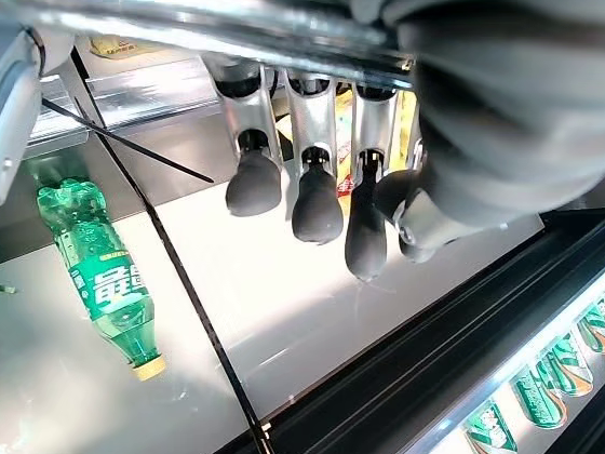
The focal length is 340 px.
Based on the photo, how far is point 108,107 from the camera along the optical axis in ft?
0.984

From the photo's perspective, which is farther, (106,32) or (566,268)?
(566,268)

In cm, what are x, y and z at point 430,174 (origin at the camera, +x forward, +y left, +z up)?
(7.4, -2.9, 1.2)

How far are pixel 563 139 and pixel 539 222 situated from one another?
87.7cm

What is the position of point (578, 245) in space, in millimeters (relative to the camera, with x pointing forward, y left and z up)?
(585, -500, -34)

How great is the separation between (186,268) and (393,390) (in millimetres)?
351

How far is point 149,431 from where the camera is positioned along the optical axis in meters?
0.469

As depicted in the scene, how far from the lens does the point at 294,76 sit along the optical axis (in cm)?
11.2

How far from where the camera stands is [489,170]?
6.1cm

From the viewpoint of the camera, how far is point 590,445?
584 mm

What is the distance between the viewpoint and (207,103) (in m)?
0.336

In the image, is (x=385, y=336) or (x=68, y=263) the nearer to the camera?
(x=68, y=263)

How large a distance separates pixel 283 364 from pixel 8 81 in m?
0.484

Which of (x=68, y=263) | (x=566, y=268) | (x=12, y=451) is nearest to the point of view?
(x=68, y=263)

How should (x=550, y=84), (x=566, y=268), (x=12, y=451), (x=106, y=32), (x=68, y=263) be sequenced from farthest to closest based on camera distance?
(x=566, y=268) > (x=12, y=451) > (x=68, y=263) > (x=106, y=32) > (x=550, y=84)

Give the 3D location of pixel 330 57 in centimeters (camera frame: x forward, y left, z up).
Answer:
(7.5, -0.6, 3.7)

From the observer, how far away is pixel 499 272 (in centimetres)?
63.1

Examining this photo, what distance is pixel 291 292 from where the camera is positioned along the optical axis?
1.871 feet

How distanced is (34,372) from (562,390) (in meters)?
0.736

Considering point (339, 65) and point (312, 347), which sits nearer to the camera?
point (339, 65)

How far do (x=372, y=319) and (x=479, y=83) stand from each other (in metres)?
0.592

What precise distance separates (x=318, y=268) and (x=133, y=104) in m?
0.382

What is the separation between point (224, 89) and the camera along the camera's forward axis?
115 mm
